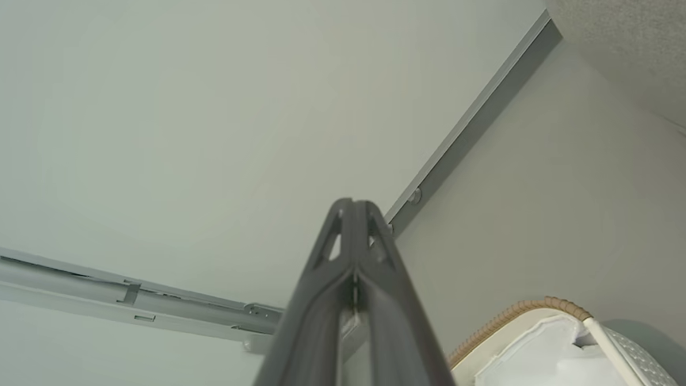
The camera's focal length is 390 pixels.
Would you say the point at (x=93, y=346) or the point at (x=287, y=263) is farther from the camera? Reply in plain English.
The point at (x=287, y=263) is further away.
Which is further into the scene, the point at (x=108, y=45) or the point at (x=114, y=322)? Reply in plain English.
That would be the point at (x=114, y=322).
What distance is there between the point at (x=108, y=45) and the point at (x=658, y=351) in millimetres? Reply in plain English.
I'd say 783 mm.
Which object lies further away from the lens, the point at (x=271, y=85) or the point at (x=169, y=231)? Reply in plain English.
That's the point at (x=169, y=231).
